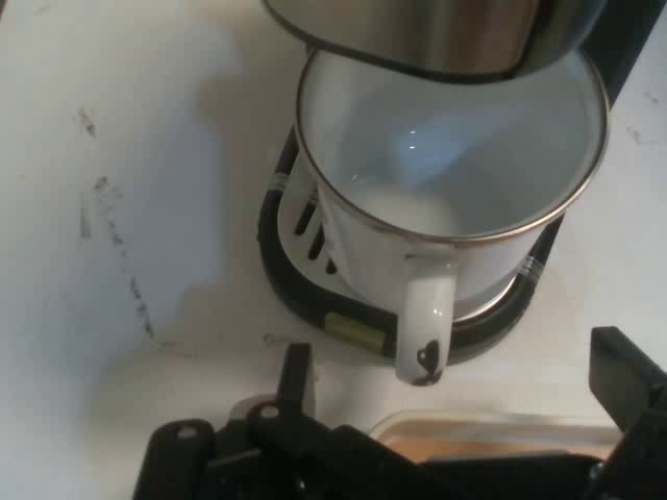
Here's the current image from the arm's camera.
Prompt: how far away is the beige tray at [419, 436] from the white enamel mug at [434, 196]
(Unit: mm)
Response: 92 mm

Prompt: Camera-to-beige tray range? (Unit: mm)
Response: 232 mm

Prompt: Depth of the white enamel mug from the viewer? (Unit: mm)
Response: 248 mm

